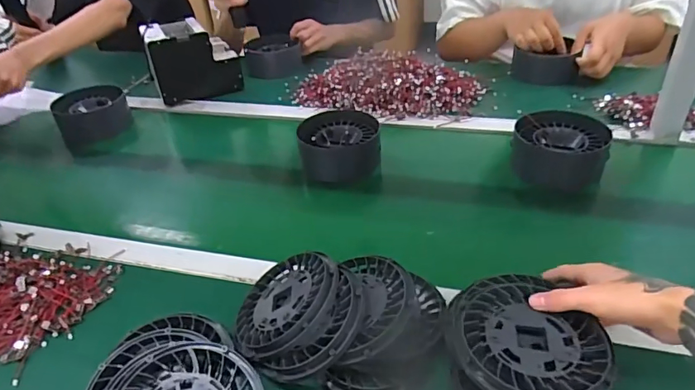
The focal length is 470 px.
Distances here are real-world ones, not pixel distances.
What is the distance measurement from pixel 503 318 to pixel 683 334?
0.449 ft

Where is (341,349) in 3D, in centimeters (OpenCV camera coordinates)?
(-0.6, 14.8, 45.3)

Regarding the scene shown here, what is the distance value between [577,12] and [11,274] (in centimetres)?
133.9

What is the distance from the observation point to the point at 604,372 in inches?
15.11

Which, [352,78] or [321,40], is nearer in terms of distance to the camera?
[352,78]

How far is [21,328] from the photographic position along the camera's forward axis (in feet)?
1.843

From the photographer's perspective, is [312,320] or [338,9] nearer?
[312,320]

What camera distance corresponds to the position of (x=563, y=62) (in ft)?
3.441

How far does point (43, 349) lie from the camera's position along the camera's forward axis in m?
0.543

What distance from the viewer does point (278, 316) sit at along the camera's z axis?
50.2 centimetres

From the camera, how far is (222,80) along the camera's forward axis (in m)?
1.130

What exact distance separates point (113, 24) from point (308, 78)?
636mm

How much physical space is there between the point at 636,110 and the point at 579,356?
650 millimetres

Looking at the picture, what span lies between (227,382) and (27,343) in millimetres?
288

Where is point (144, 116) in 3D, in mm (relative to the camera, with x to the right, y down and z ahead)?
(-478, -184, 1114)

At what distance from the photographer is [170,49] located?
106.1 cm

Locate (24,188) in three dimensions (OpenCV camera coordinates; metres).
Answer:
(-0.918, -0.018, 1.346)

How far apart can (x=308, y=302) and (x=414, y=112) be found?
0.577 m

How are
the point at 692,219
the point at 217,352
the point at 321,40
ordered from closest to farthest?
the point at 217,352 → the point at 692,219 → the point at 321,40

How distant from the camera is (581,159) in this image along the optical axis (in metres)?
0.750

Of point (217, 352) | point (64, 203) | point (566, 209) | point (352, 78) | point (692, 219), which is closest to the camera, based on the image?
point (217, 352)

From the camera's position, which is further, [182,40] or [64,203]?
[64,203]

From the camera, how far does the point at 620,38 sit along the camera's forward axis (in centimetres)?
103.3
